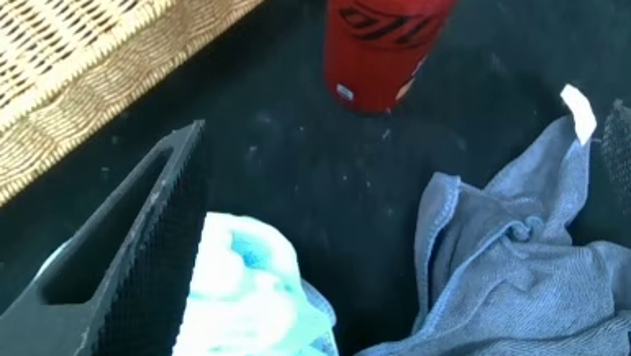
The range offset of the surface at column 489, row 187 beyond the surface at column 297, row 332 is 4 inches.
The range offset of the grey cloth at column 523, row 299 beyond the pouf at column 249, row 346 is 2 inches.
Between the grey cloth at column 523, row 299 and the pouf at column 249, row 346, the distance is 5 inches.
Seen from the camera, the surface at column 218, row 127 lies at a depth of 13 inches.
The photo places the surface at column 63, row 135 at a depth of 12 inches.
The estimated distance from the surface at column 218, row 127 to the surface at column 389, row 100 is 4 inches.
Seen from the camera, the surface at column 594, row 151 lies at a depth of 13 inches.
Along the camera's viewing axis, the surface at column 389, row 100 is 12 inches out.
